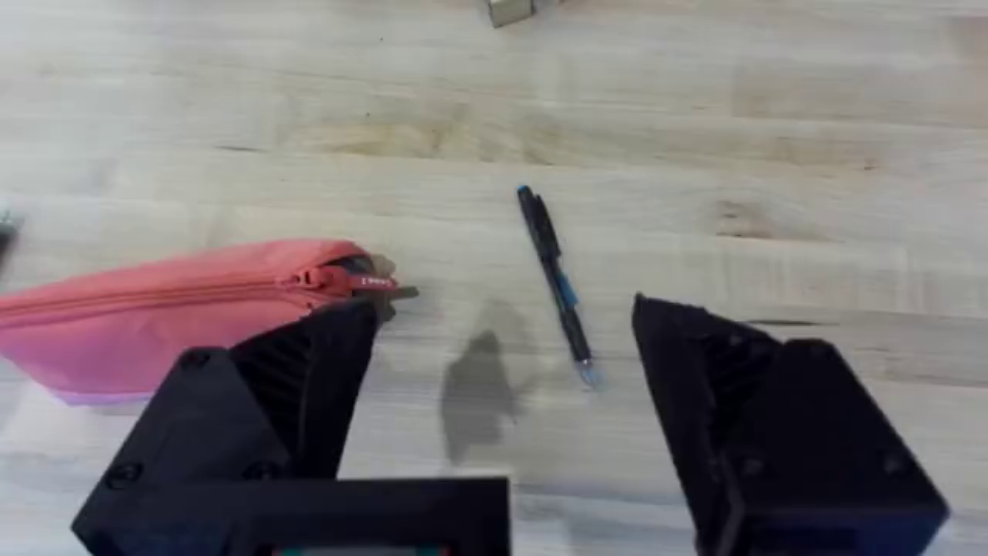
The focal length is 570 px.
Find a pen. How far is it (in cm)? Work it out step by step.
Location: (533, 207)
Endpoints: (525, 185), (595, 384)
Apparent size = √((595 - 525)² + (384 - 185)²) = 211 px
True size ≈ 14.4 cm
Depth = focal length × true size / apparent size = 570 × 14.4 / 211 = 38.9 cm
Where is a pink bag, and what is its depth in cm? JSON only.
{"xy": [98, 331], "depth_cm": 31.0}
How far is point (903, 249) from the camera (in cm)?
38.5
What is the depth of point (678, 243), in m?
0.393
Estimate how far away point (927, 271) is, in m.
0.381
